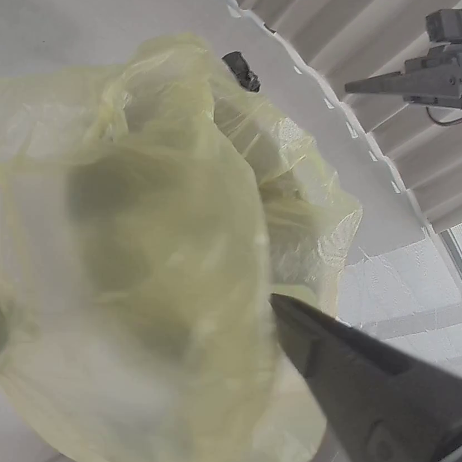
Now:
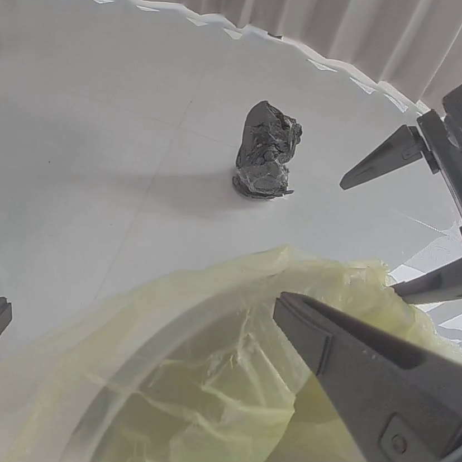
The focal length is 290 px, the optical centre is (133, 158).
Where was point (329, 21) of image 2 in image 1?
[321, 35]
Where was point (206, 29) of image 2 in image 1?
out of view
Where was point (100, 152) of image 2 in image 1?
[88, 51]
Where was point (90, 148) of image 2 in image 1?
[81, 45]
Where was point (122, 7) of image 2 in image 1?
out of view
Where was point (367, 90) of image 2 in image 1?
[329, 105]
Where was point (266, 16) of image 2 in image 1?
[268, 9]
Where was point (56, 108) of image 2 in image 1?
[61, 4]
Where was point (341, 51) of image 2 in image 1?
[321, 64]
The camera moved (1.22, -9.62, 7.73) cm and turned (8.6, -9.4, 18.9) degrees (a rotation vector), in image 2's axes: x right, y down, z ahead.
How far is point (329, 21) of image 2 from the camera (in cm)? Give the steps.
Match in image 1: (321, 35)
Lens distortion: too large to triangulate
Estimated depth ≈ 91.3 cm
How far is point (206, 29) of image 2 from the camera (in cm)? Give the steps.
Match in image 1: out of view, so can't triangulate
Estimated depth ≈ 104.1 cm
